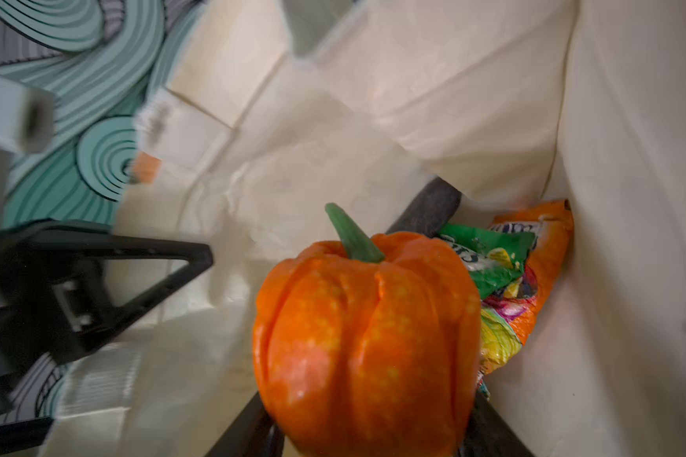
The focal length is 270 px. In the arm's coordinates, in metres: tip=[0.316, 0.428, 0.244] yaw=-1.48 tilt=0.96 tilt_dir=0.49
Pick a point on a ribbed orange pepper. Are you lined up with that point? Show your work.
Ribbed orange pepper: pixel (366, 333)
Spot straight below the gripper: (362, 383)
Gap right in the picture ≈ 0.020 m
Gap up in the picture ≈ 0.014 m
Picture right, in the arm's axes = (cos(yaw), sin(yaw)) = (cos(-1.48), sin(-1.48)) = (0.091, -0.996)
Picture up, in the arm's axes = (-sin(yaw), cos(yaw)) = (0.996, 0.091)
Move = gap right × picture right + gap up × picture up = 0.020 × (0.091, -0.996) + 0.014 × (0.996, 0.091) = (0.016, -0.019) m
Goal = tip + move = (0.316, 0.428) + (0.016, -0.019) = (0.332, 0.409) m
Length of the move = √(0.016² + (-0.019)²) = 0.025 m
Lined up (within 0.02 m)? 0.025 ≥ 0.02, so no
